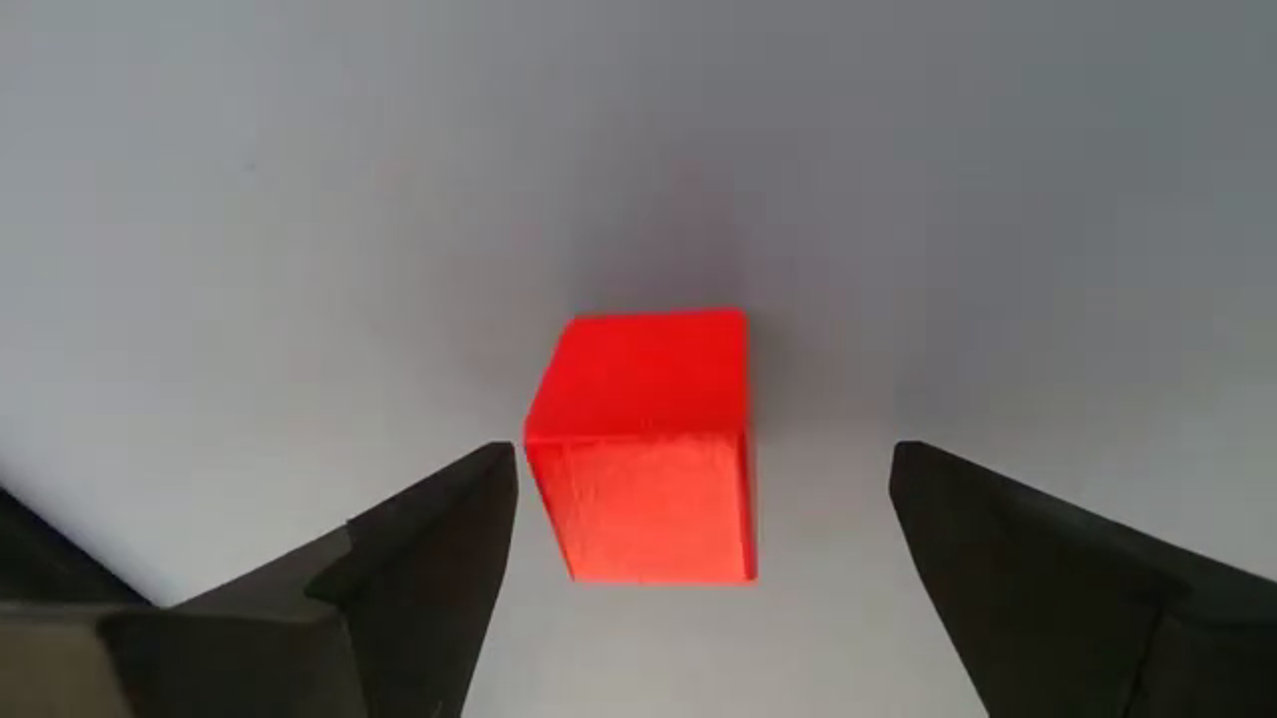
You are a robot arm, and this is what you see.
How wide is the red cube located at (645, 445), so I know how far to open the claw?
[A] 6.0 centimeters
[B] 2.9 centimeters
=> B
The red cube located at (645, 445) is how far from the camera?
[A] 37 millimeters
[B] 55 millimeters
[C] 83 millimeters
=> C
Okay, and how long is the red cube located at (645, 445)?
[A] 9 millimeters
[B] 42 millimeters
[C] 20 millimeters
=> B
